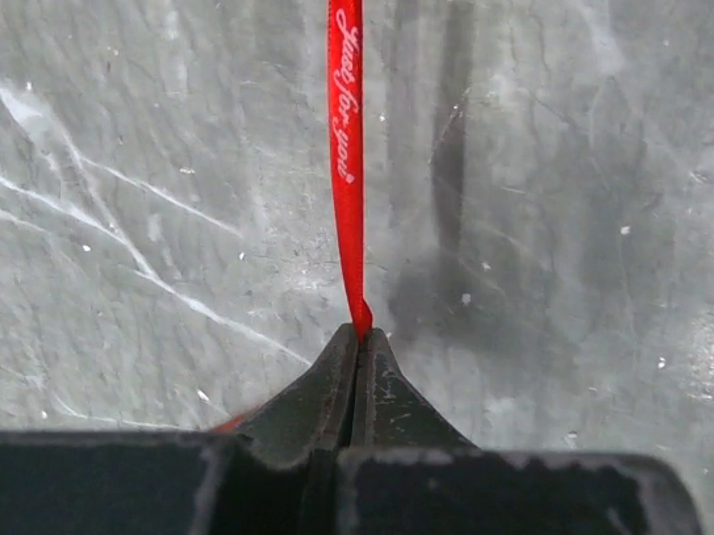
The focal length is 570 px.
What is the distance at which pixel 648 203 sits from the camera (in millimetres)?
133

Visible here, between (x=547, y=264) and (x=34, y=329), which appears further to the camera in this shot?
(x=34, y=329)

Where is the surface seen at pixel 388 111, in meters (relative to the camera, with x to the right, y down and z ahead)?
(0.008, -0.040, 0.147)

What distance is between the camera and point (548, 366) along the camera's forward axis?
15.5 centimetres

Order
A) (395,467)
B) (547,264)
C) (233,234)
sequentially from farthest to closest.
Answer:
(233,234), (547,264), (395,467)

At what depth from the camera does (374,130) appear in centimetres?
14.9

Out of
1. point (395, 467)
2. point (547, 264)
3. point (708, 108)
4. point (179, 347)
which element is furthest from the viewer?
point (179, 347)

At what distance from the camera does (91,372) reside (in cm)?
21.0

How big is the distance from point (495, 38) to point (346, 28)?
3.8 centimetres

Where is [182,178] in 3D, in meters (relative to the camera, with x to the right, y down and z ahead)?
(-0.052, -0.027, 0.173)

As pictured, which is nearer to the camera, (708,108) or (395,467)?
(395,467)

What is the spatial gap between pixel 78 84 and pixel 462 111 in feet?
0.378

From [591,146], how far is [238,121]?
94mm

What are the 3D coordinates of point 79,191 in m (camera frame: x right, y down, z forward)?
(-0.089, -0.024, 0.186)

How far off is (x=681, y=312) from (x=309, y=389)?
0.099 metres

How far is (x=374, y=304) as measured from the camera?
0.165 m

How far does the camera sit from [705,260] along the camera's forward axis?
133 millimetres

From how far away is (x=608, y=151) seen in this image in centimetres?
13.3

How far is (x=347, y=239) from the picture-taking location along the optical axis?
14.5cm

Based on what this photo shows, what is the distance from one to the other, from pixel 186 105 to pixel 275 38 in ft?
0.111

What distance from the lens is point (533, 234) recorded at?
145 millimetres

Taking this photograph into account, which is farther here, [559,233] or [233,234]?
[233,234]
